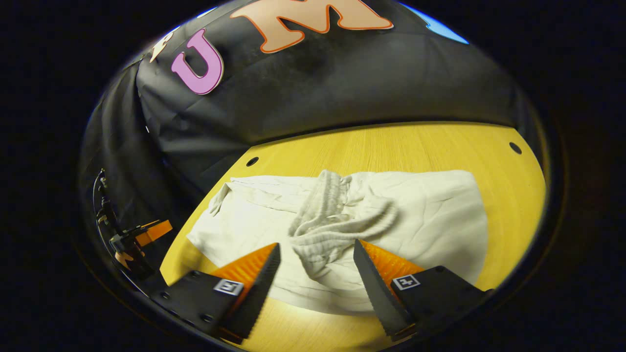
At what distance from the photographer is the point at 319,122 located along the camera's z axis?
476mm

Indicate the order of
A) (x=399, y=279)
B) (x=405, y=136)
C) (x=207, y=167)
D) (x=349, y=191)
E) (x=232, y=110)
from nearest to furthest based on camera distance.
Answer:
(x=399, y=279) < (x=349, y=191) < (x=405, y=136) < (x=232, y=110) < (x=207, y=167)

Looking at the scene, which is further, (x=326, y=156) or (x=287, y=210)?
(x=326, y=156)

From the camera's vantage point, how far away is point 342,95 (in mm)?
354

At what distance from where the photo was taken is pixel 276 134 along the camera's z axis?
57.3 centimetres

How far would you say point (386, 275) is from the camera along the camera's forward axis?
3.05 inches

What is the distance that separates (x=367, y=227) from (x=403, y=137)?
306 mm

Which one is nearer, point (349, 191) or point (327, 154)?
point (349, 191)

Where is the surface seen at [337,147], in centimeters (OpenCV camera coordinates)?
(6.8, -10.5, 43.5)

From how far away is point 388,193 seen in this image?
0.719ft

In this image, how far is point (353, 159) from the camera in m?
0.369

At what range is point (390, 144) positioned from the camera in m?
0.353

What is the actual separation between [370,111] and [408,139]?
0.140 meters

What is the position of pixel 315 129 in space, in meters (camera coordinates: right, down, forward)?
(0.004, -0.198, 0.519)

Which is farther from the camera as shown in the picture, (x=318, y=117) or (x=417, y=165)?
(x=318, y=117)

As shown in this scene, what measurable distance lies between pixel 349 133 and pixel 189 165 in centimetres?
107.3

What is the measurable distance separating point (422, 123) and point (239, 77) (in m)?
0.586

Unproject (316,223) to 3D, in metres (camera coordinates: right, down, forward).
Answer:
(0.003, 0.068, 0.210)

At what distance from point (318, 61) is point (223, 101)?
385 mm

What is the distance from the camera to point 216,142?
73.5 centimetres

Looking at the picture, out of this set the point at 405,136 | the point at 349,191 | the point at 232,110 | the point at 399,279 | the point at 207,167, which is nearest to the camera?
the point at 399,279

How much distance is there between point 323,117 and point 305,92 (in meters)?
0.111

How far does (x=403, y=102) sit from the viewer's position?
32.3 cm
